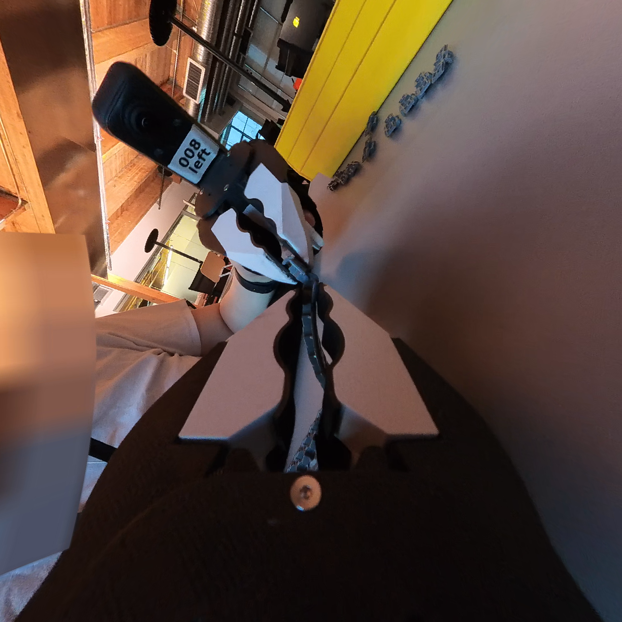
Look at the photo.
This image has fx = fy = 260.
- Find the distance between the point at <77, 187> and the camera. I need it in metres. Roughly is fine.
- Its depth is about 3.39 m.
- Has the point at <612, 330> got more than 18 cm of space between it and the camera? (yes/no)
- No
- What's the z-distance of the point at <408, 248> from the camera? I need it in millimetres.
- It's roughly 174 mm from the lens.
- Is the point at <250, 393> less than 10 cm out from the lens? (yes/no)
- Yes
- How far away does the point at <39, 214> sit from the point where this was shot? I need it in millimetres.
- The camera is 3293 mm from the point at <39, 214>.
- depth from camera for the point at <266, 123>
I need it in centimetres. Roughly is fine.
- It's about 321 cm away.
